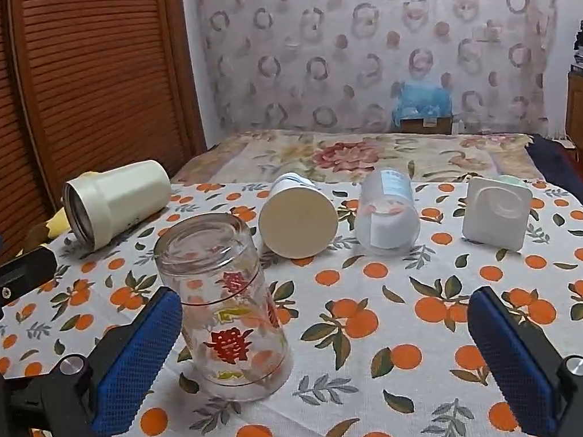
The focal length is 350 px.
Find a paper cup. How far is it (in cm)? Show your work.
Pixel: (299, 221)
Edges: (283, 256), (314, 184)
Size in pixels = √((314 − 283)² + (256 − 184)²) = 78 px
Physical size ≈ 7.3 cm
Depth = focal length × physical size ÷ size in pixels = 350 × 7.3 ÷ 78 = 32.8 cm
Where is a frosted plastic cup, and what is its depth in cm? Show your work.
Pixel: (388, 224)
Edges: (358, 208), (419, 217)
Size in pixels = √((419 − 358)² + (217 − 208)²) = 62 px
Physical size ≈ 5.4 cm
Depth = focal length × physical size ÷ size in pixels = 350 × 5.4 ÷ 62 = 30.5 cm
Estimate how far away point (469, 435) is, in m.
0.148
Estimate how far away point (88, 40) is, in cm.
84.8
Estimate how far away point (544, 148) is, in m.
1.192
